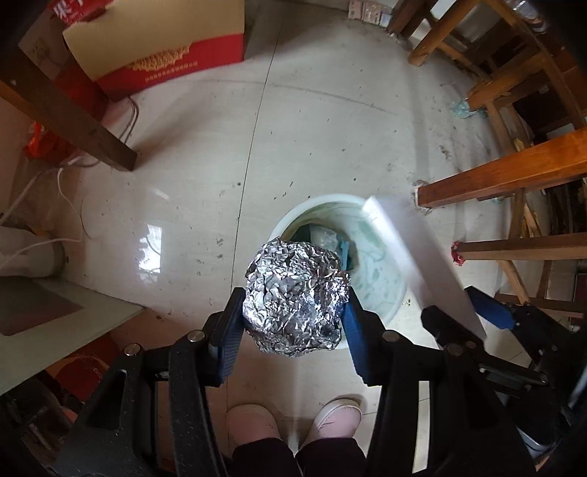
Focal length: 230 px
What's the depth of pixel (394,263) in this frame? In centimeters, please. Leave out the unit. 27.3
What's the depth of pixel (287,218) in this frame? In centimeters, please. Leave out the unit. 23.8
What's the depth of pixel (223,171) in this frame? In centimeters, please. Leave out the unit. 40.3
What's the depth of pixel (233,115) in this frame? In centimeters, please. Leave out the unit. 41.1
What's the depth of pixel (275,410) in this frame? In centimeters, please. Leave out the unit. 38.7
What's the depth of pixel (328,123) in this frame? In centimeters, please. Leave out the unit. 44.0
